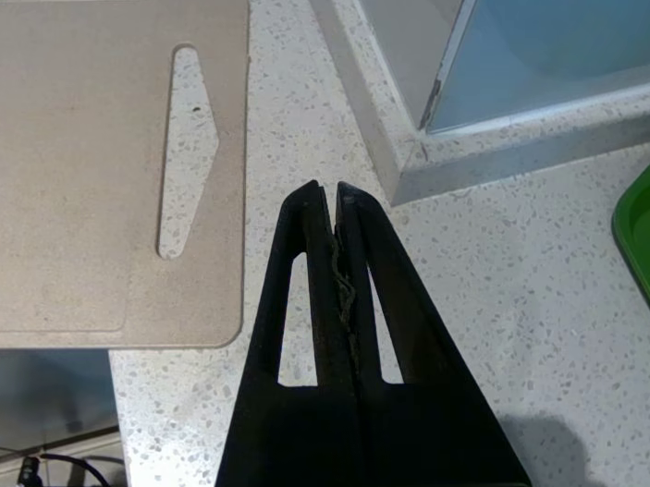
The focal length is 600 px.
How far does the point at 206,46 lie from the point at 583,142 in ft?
0.802

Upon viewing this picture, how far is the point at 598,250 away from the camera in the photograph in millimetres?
352

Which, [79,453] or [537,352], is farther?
[79,453]

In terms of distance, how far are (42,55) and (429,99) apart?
25.7 cm

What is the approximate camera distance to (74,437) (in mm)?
1058

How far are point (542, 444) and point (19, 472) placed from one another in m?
1.014

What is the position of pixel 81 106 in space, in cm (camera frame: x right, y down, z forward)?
(-15.5, -8.7, 36.4)

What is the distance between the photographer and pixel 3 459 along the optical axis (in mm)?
1089

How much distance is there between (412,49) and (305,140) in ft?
0.313

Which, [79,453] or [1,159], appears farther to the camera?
[79,453]

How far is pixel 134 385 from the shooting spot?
0.304m

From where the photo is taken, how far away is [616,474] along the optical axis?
0.303 metres

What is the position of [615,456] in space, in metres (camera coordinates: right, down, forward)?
(0.142, 0.105, 0.307)

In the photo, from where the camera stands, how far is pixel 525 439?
307 mm

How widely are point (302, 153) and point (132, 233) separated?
0.370ft

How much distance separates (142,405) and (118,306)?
55 millimetres

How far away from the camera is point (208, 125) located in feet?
1.207

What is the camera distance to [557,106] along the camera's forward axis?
1.106 ft

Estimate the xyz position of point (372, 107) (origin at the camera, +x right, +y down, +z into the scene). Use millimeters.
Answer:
(27, -78, 343)

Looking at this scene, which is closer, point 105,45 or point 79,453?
point 105,45

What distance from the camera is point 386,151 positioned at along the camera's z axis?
13.34 inches
